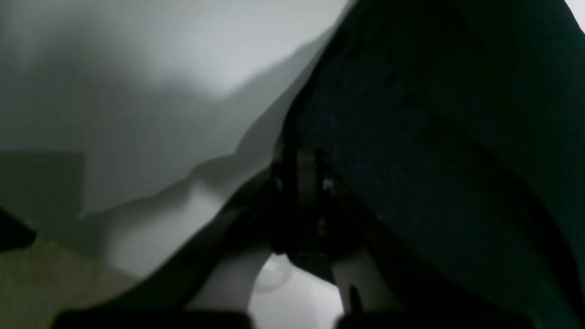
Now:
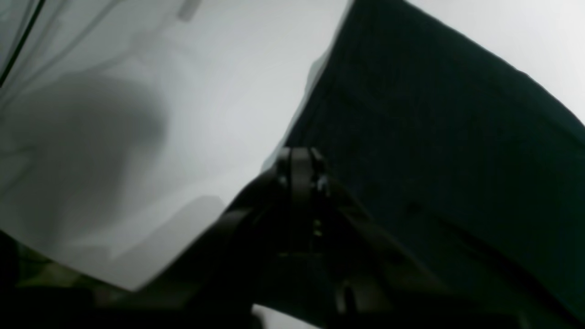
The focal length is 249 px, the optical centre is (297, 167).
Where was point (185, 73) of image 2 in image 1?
out of view
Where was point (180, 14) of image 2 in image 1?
out of view
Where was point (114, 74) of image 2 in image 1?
out of view
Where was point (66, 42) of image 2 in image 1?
out of view
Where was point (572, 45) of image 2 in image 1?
out of view
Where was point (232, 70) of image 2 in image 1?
out of view
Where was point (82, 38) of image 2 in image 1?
out of view
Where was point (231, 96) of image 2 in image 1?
out of view
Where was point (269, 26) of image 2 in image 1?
out of view
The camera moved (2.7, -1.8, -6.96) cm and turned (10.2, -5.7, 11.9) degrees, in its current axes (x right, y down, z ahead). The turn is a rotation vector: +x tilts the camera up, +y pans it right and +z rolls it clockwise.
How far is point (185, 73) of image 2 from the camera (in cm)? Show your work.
In image 1: out of view, so can't triangulate
Depth by eye ≈ 21.6 cm
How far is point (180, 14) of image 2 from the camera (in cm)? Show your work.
In image 1: out of view, so can't triangulate
Depth by eye ≈ 22.4 cm
